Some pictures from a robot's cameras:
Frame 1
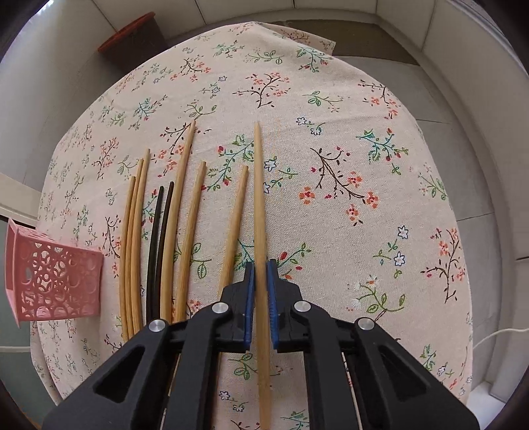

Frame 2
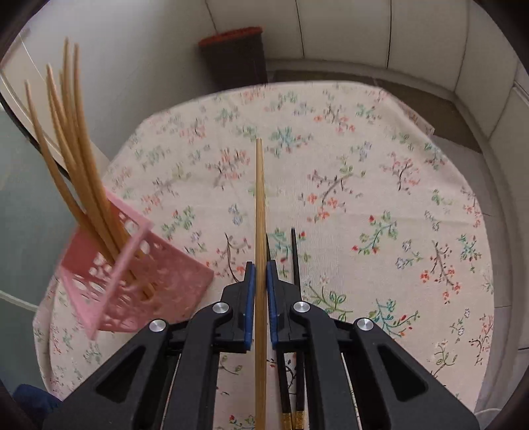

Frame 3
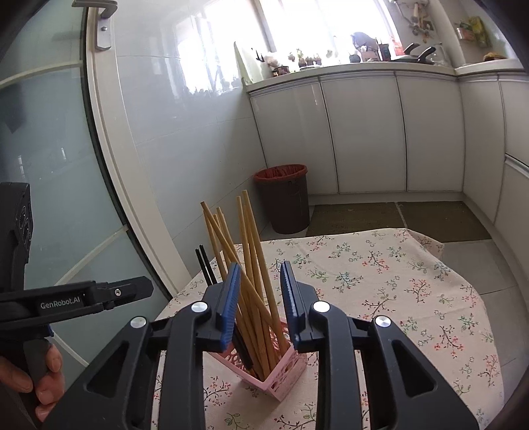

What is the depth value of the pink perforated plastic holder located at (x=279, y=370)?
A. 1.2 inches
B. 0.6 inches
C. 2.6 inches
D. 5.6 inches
D.
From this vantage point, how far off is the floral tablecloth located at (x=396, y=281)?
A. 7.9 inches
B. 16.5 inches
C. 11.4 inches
C.
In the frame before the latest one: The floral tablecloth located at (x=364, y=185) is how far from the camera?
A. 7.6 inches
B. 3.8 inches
A.
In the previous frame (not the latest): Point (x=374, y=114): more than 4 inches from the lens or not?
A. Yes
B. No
A.
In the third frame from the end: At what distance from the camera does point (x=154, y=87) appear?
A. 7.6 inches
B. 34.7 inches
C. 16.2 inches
A.
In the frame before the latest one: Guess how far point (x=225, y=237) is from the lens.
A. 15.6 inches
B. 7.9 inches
B.
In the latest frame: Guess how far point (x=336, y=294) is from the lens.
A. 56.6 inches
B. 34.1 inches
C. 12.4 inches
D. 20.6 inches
C.
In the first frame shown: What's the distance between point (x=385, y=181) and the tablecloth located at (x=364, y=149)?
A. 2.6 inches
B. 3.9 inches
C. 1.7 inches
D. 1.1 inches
D.
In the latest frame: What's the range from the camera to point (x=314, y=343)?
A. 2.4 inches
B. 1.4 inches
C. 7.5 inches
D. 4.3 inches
A.
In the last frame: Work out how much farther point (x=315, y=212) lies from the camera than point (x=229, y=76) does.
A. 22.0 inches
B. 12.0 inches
B.
